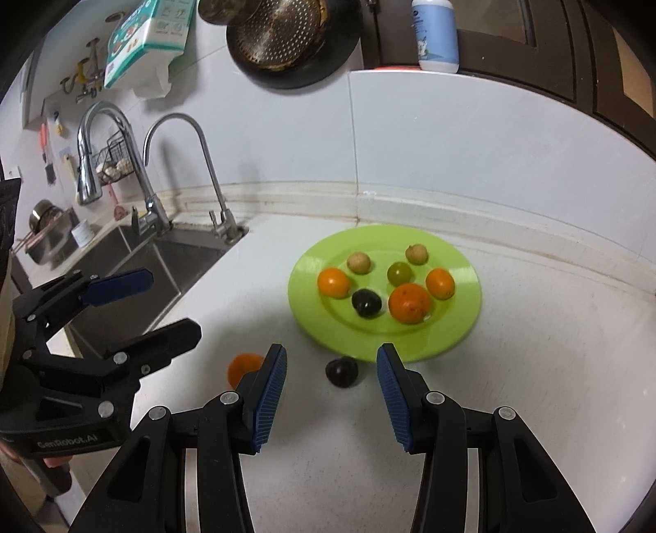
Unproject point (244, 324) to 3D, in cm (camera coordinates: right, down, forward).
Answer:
(-9.8, 4.8, 27.0)

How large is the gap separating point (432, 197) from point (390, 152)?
0.306ft

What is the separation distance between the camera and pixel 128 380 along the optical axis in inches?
2.90

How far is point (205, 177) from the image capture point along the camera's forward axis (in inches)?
19.60

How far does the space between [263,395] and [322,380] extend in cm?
14.2

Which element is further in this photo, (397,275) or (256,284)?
(256,284)

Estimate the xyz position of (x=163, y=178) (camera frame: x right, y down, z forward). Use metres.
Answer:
(-0.473, -0.293, 0.552)

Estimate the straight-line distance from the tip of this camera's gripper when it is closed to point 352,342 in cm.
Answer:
9.7

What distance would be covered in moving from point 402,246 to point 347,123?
7.91 inches

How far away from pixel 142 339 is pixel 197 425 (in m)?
0.06

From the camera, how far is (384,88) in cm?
26.5

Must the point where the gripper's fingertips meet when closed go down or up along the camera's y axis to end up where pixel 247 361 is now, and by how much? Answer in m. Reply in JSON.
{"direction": "down", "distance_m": 0.029}

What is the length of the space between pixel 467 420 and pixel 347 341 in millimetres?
160

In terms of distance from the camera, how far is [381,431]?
172 mm

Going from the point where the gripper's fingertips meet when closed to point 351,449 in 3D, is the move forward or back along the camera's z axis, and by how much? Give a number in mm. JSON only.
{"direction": "forward", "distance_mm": 35}

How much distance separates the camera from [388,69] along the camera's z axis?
0.25 meters

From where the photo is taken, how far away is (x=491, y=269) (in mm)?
294

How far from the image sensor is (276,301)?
293mm

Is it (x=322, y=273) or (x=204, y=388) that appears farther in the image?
(x=322, y=273)

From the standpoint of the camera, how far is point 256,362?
0.20 m

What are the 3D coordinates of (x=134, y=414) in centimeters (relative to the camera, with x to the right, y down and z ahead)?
(-21.3, 14.3, 18.2)

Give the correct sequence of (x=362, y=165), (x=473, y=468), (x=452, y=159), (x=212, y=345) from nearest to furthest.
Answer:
(x=473, y=468)
(x=212, y=345)
(x=452, y=159)
(x=362, y=165)

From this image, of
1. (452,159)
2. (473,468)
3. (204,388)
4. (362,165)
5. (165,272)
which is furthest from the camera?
(165,272)

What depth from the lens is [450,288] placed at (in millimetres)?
244

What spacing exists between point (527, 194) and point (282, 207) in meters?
0.42

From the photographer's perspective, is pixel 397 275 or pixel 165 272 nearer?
pixel 397 275

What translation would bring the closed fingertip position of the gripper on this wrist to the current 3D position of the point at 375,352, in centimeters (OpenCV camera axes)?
(3.7, 2.4, 8.2)
